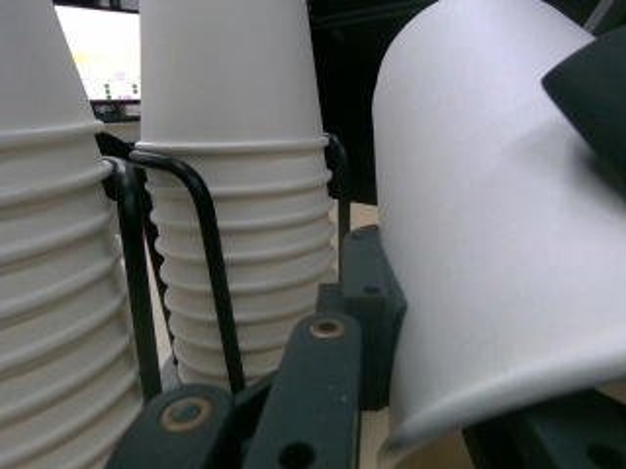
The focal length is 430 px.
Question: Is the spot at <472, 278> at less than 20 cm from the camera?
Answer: Yes.

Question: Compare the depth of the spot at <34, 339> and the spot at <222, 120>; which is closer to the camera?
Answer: spot at <34, 339>

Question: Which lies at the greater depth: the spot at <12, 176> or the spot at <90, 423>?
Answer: spot at <90, 423>

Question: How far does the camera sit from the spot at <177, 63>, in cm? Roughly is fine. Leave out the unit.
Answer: 17

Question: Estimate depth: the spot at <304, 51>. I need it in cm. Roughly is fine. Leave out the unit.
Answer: 19

